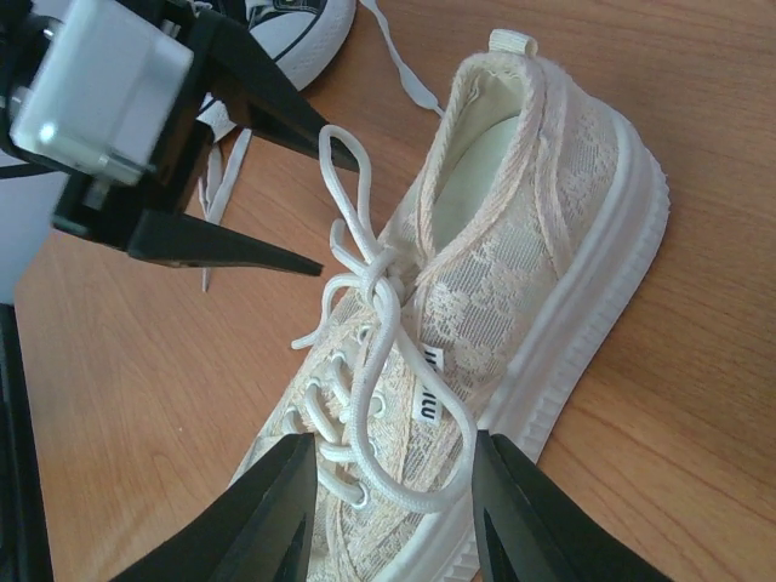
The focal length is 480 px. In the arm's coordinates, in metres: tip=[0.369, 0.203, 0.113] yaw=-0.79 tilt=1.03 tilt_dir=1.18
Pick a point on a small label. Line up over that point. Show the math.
Small label: at (427, 409)
Going straight down, the gripper lands at: (552, 490)
Offset right in the image ≈ -0.018 m
Offset up in the image ≈ 0.020 m
Image right, in the arm's axes = (cos(yaw), sin(yaw)) = (cos(-0.79), sin(-0.79)) = (0.704, -0.710)
Image up, in the arm's axes = (-sin(yaw), cos(yaw)) = (0.710, 0.704)
Move = offset right × image right + offset up × image up = -0.018 × (0.704, -0.710) + 0.020 × (0.710, 0.704) = (0.002, 0.027) m
New position = tip + move = (0.369, 0.203) + (0.002, 0.027) = (0.371, 0.230) m
Length of the move = √(0.002² + 0.027²) = 0.027 m
Lined up before moving (within 0.02 m)? 0.027 ≥ 0.02, so no
